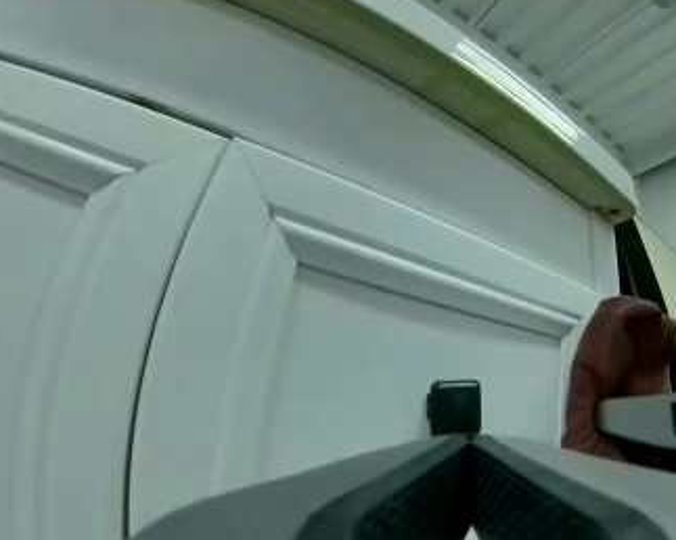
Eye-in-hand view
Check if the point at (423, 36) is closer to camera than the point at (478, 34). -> yes
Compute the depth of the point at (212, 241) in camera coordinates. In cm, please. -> about 14.8 cm
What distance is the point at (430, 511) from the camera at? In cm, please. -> about 7.6 cm
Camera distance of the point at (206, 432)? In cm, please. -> about 12.8 cm
